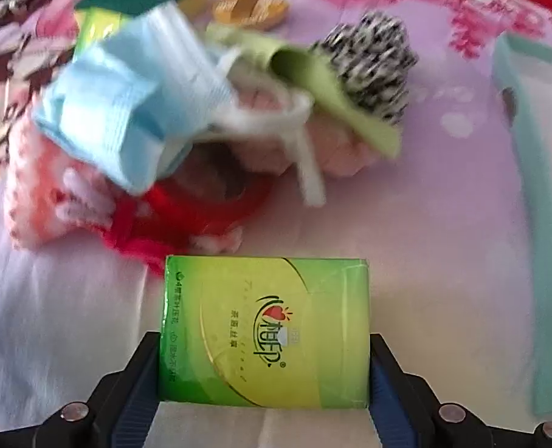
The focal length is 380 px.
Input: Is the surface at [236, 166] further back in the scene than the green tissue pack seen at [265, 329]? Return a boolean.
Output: True
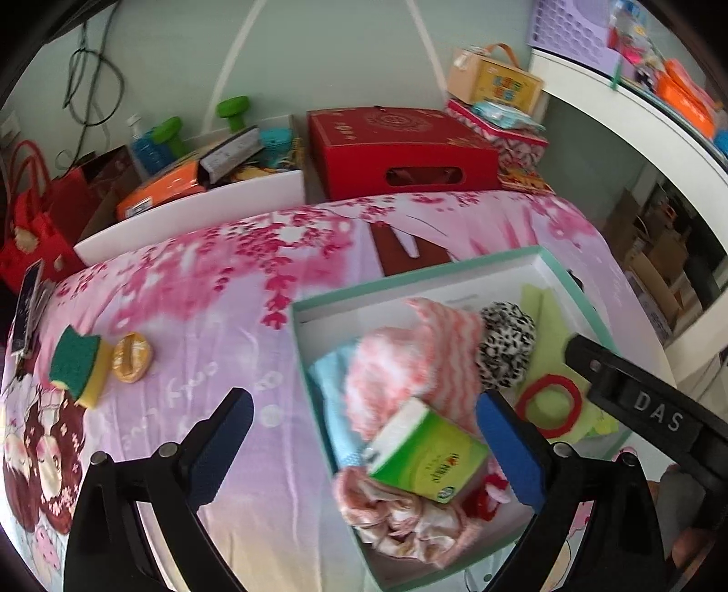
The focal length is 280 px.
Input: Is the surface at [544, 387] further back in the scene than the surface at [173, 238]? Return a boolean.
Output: False
